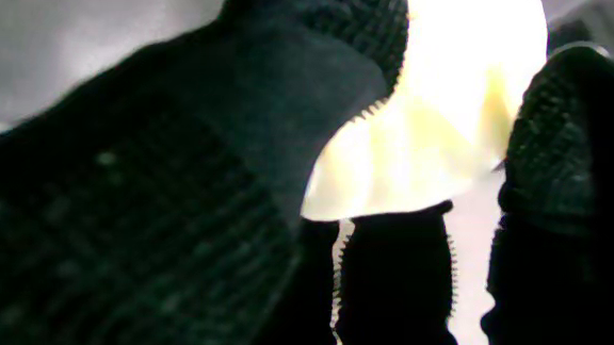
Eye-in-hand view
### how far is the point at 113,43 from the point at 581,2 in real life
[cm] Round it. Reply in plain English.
Straight line: 11 centimeters.

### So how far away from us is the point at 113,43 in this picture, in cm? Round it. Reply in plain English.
About 13 centimeters.

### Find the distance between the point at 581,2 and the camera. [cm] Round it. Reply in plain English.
I'd say 14 centimeters.

